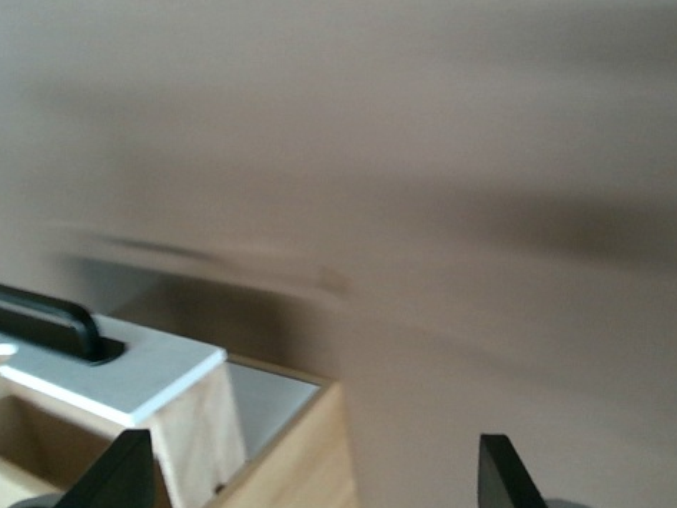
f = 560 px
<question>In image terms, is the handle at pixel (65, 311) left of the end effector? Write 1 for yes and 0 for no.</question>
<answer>1</answer>
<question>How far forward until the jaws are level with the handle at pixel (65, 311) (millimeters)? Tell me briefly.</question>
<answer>About 217 millimetres.</answer>
